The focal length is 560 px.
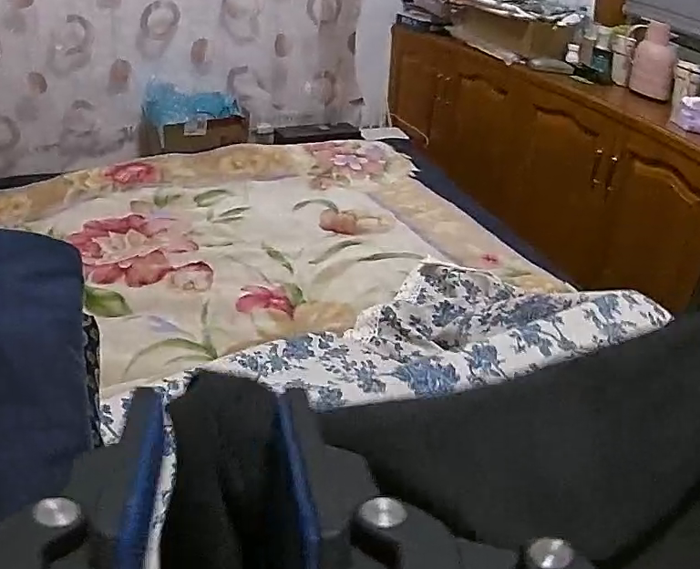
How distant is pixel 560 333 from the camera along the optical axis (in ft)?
1.523

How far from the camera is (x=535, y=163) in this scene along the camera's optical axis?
1.716 m

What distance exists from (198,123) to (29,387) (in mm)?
1732

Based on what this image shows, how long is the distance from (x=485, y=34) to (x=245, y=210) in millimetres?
1148

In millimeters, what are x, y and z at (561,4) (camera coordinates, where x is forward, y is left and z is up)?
(1760, -827, 983)

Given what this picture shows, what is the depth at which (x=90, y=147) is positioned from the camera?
1.849 metres

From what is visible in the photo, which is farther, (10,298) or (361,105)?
(361,105)

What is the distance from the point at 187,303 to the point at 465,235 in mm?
616

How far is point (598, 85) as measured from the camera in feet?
5.223

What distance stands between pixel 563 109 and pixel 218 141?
3.676 feet

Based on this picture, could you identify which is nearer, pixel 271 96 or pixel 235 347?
pixel 235 347

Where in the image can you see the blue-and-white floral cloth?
(457, 331)

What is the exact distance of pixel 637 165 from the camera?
136.2 cm

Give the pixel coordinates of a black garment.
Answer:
(548, 431)

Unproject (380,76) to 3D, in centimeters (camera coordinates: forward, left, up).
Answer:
(228.2, -15.7, 88.0)

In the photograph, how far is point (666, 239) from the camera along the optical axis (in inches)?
52.06

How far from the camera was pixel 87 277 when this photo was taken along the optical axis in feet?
2.981

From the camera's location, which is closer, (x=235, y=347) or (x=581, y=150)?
(x=235, y=347)

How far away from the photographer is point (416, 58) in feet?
6.980
